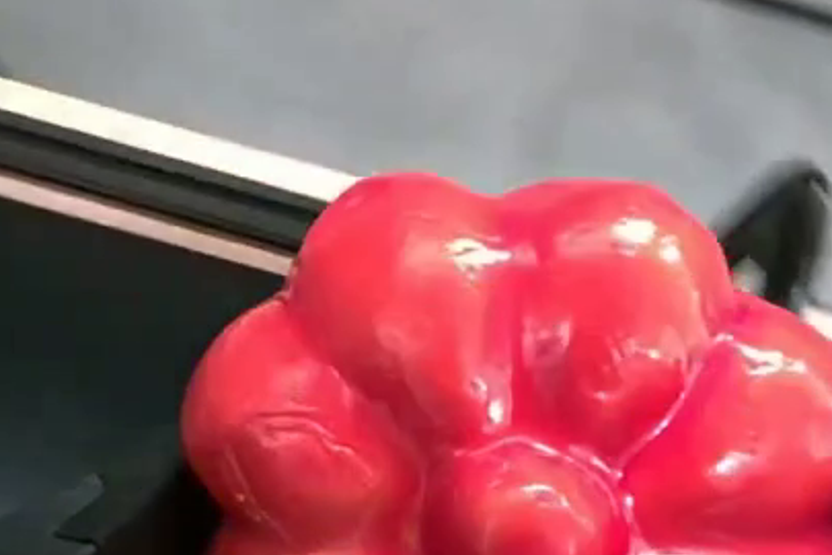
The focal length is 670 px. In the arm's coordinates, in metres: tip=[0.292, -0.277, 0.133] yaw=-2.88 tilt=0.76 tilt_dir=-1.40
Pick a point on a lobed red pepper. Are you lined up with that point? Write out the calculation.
Lobed red pepper: at (531, 424)
Spot straight below the gripper: (514, 415)
Error right in the image ~ -0.005 m (measured in the arm's xy plane; from this camera angle, the point appears right of the landing spot)
Error up in the image ~ -0.009 m
Image right, in the arm's axes = (cos(yaw), sin(yaw)) = (cos(-2.88), sin(-2.88)) = (-0.966, -0.259)
Image up, in the arm's axes = (-sin(yaw), cos(yaw)) = (0.259, -0.966)
Move = error right * image right + error up * image up = -0.005 * (-0.966, -0.259) + (-0.009) * (0.259, -0.966) = (0.002, 0.010) m
Goal = tip + move = (0.292, -0.277) + (0.002, 0.010) = (0.294, -0.267) m
Length of the move = sqrt(0.002**2 + 0.010**2) = 0.010 m
Lined up (within 0.02 m)? 0.010 < 0.02, so yes
